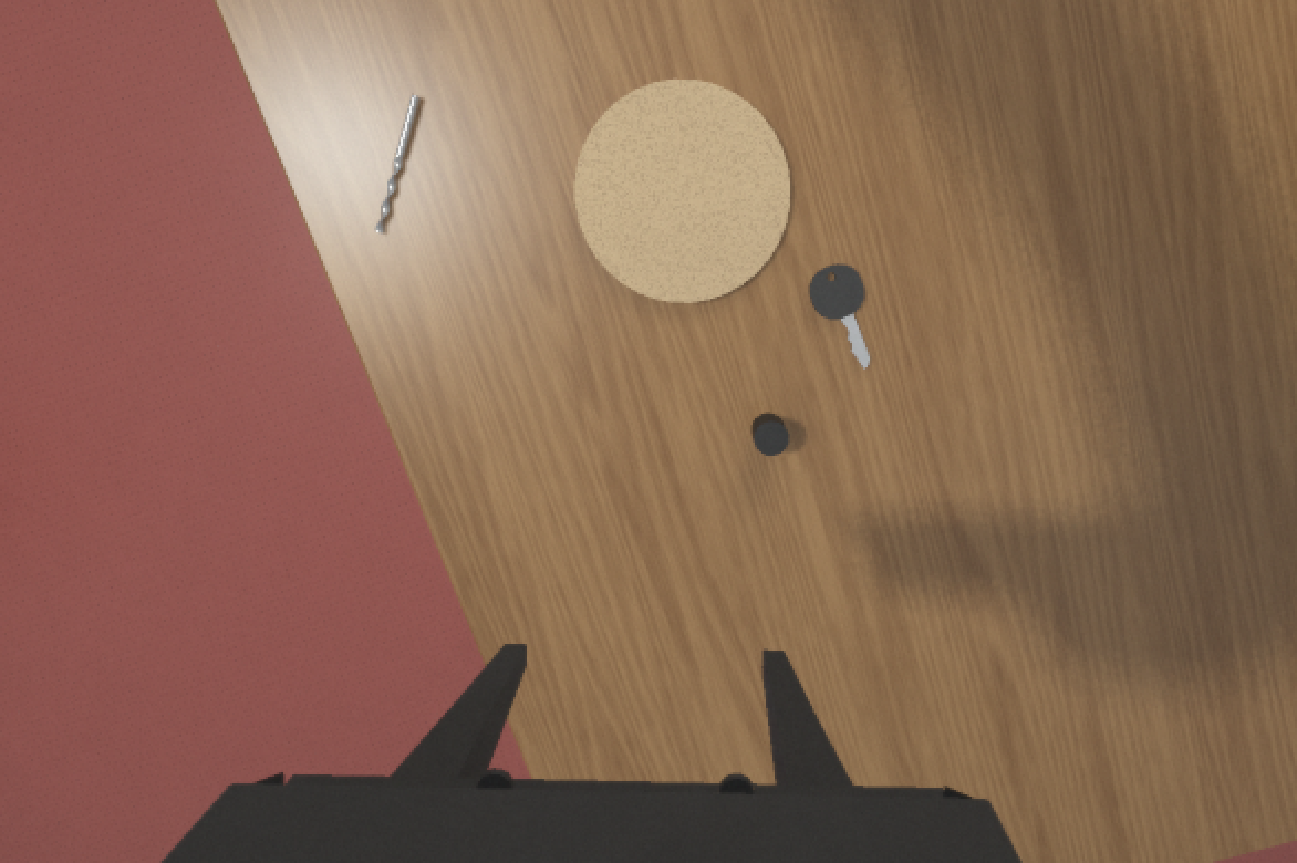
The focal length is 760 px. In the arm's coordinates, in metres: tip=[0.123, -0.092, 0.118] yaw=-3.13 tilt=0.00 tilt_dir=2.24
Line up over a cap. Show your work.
Cap: at (769, 434)
Going straight down, the gripper lands at: (674, 439)
Gap right in the picture ≈ 0.043 m
Gap up in the picture ≈ 0.009 m
Picture right, in the arm's axes = (cos(yaw), sin(yaw)) = (cos(-3.13), sin(-3.13)) = (-1.000, -0.012)
Picture up, in the arm's axes = (-sin(yaw), cos(yaw)) = (0.012, -1.000)
Move = gap right × picture right + gap up × picture up = 0.043 × (-1.000, -0.012) + 0.009 × (0.012, -1.000) = (-0.043, -0.010) m
Goal = tip + move = (0.123, -0.092) + (-0.043, -0.010) = (0.080, -0.102) m
Length of the move = √((-0.043)² + (-0.010)²) = 0.044 m
Lined up before the move (within 0.02 m)? 0.044 ≥ 0.02, so no
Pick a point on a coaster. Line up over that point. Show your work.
Coaster: at (682, 191)
Going straight down, the gripper lands at: (674, 439)
Gap right in the picture ≈ 0.002 m
Gap up in the picture ≈ 0.112 m
Picture right, in the arm's axes = (cos(yaw), sin(yaw)) = (cos(-3.13), sin(-3.13)) = (-1.000, -0.012)
Picture up, in the arm's axes = (-sin(yaw), cos(yaw)) = (0.012, -1.000)
Move = gap right × picture right + gap up × picture up = 0.002 × (-1.000, -0.012) + 0.112 × (0.012, -1.000) = (-0.001, -0.112) m
Goal = tip + move = (0.123, -0.092) + (-0.001, -0.112) = (0.122, -0.204) m
Length of the move = √((-0.001)² + (-0.112)²) = 0.112 m
Lined up before the move (within 0.02 m)? 0.112 ≥ 0.02, so no
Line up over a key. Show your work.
Key: at (842, 302)
Going straight down, the gripper lands at: (674, 439)
Gap right in the picture ≈ 0.075 m
Gap up in the picture ≈ 0.066 m
Picture right, in the arm's axes = (cos(yaw), sin(yaw)) = (cos(-3.13), sin(-3.13)) = (-1.000, -0.012)
Picture up, in the arm's axes = (-sin(yaw), cos(yaw)) = (0.012, -1.000)
Move = gap right × picture right + gap up × picture up = 0.075 × (-1.000, -0.012) + 0.066 × (0.012, -1.000) = (-0.074, -0.067) m
Goal = tip + move = (0.123, -0.092) + (-0.074, -0.067) = (0.049, -0.159) m
Length of the move = √((-0.074)² + (-0.067)²) = 0.100 m
Lined up before the move (within 0.02 m)? 0.100 ≥ 0.02, so no
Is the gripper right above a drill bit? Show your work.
Drill bit: at (399, 160)
Going straight down, the gripper lands at: (674, 439)
Gap right in the picture ≈ -0.120 m
Gap up in the picture ≈ 0.121 m
Picture right, in the arm's axes = (cos(yaw), sin(yaw)) = (cos(-3.13), sin(-3.13)) = (-1.000, -0.012)
Picture up, in the arm's axes = (-sin(yaw), cos(yaw)) = (0.012, -1.000)
Move = gap right × picture right + gap up × picture up = -0.120 × (-1.000, -0.012) + 0.121 × (0.012, -1.000) = (0.121, -0.120) m
Goal = tip + move = (0.123, -0.092) + (0.121, -0.120) = (0.244, -0.212) m
Length of the move = √(0.121² + (-0.120)²) = 0.170 m
Lined up (within 0.02 m)? 0.170 ≥ 0.02, so no
